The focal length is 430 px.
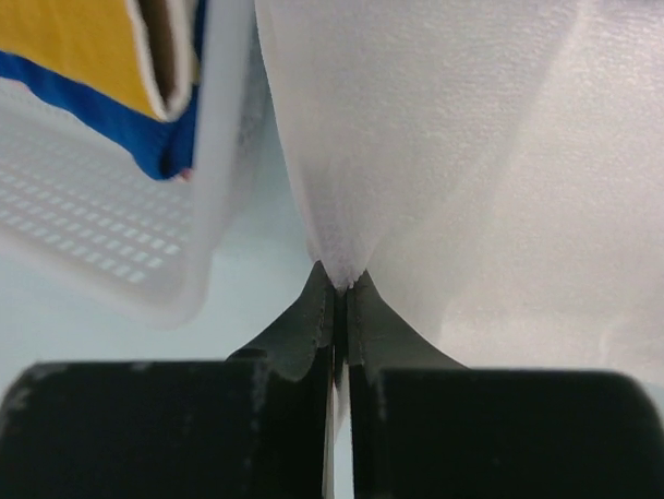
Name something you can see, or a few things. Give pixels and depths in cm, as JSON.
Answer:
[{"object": "cloth", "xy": [446, 155], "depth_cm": 19.7}]

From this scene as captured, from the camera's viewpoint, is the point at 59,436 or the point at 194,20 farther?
the point at 194,20

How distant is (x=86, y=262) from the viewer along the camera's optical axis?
25.8 centimetres

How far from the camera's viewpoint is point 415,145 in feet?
0.659

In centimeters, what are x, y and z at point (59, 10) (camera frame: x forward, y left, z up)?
(19.7, 12.4, 10.9)

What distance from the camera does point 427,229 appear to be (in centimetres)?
20.6

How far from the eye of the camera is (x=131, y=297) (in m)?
0.243

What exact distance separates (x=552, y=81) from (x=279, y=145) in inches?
6.36

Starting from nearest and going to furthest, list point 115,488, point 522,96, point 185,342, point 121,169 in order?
point 115,488 → point 522,96 → point 121,169 → point 185,342

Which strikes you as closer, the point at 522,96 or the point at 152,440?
the point at 152,440

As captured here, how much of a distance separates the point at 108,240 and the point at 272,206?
10.5 centimetres

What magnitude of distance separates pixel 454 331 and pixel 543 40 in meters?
0.139

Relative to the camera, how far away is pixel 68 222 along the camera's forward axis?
0.908 ft

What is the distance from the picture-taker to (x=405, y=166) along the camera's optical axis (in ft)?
0.672

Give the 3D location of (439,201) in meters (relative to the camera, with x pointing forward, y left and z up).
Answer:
(0.202, -0.051, 0.023)

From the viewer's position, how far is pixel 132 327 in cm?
39.4

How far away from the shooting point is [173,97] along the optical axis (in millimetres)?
192

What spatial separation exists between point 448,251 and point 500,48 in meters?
0.092
